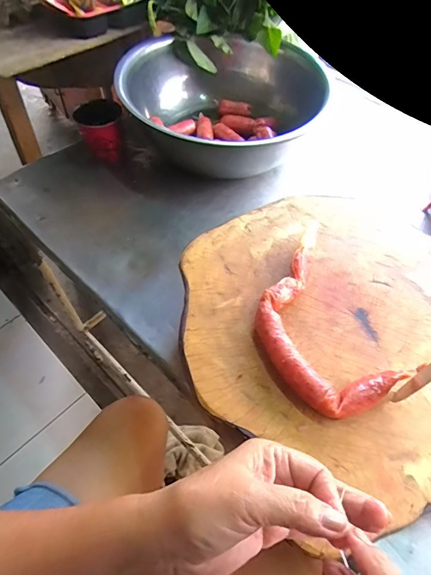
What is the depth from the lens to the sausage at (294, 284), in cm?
40.9
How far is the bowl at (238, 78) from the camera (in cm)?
70.4
